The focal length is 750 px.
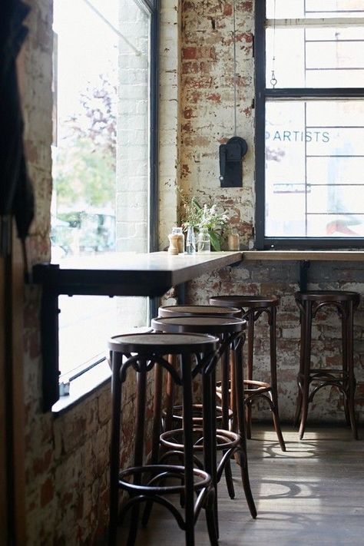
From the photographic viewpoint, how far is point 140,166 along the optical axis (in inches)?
202

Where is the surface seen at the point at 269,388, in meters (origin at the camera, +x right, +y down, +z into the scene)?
(0.55, 0.73, 4.71)

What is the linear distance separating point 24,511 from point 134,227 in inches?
114

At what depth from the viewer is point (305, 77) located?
5609 millimetres

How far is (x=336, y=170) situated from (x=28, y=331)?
12.3ft

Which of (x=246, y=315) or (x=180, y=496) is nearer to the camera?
(x=180, y=496)

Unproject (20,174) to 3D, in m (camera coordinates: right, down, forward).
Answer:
(-0.48, -0.29, 2.21)

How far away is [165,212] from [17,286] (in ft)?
10.6

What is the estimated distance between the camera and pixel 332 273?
5586 millimetres

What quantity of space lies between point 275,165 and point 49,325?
3501mm

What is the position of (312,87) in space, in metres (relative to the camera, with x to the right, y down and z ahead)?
(0.97, -1.38, 5.59)

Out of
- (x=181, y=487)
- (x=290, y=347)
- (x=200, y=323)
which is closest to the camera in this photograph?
(x=181, y=487)

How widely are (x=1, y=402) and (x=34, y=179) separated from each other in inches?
29.2

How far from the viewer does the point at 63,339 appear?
10.4ft

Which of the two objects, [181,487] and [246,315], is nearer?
[181,487]

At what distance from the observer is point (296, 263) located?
5590 mm

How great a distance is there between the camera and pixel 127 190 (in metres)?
4.99

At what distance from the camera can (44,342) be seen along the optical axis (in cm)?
251

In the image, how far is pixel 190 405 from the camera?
8.71 ft

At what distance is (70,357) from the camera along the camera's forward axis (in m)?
3.31

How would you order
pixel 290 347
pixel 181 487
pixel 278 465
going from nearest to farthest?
pixel 181 487
pixel 278 465
pixel 290 347

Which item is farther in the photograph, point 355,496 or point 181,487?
point 355,496

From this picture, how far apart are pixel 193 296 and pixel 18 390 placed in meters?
3.50
